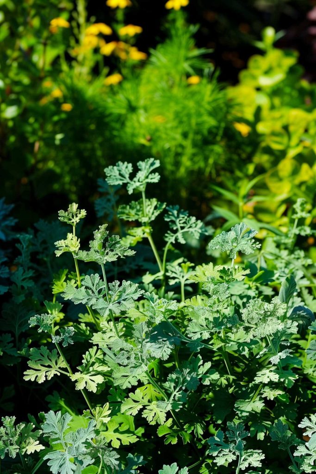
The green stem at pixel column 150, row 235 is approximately 0.2 inches in width.
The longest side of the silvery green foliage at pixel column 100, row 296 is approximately 2.4 inches.
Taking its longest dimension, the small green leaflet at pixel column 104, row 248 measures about 1.8 inches.
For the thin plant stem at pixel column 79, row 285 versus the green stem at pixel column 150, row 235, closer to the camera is the thin plant stem.
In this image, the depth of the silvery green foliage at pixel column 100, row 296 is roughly 22.5 inches.
